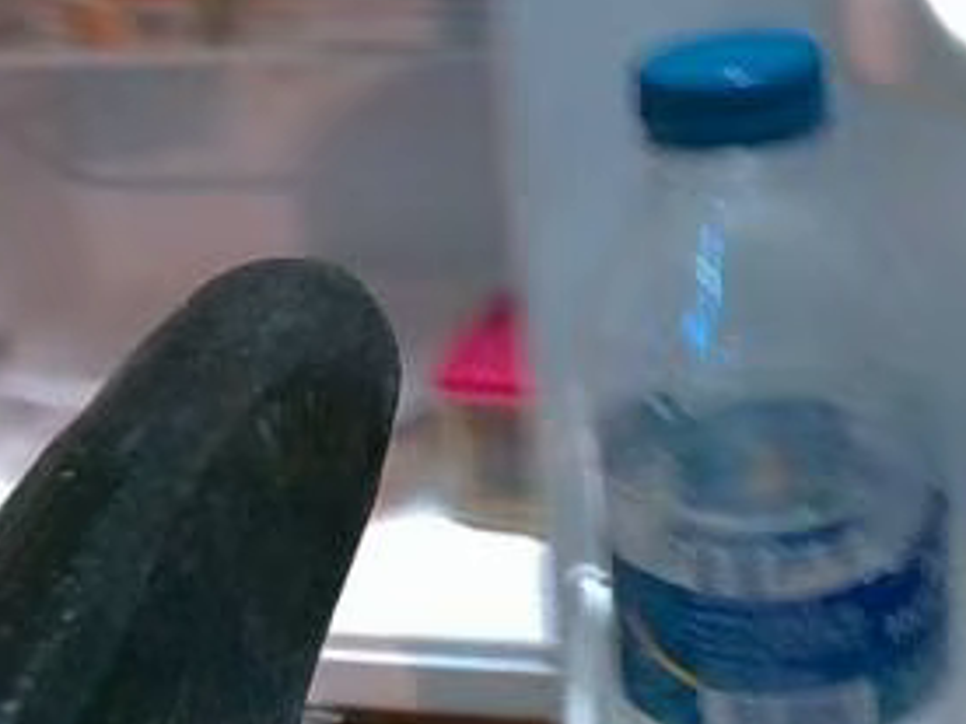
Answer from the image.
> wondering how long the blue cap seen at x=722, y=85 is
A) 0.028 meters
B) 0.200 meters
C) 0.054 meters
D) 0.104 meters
A
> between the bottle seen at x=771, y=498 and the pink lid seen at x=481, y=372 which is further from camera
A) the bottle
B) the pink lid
B
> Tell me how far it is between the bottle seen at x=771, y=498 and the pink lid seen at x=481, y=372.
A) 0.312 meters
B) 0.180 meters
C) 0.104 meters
A
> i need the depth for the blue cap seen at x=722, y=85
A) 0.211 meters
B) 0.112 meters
A
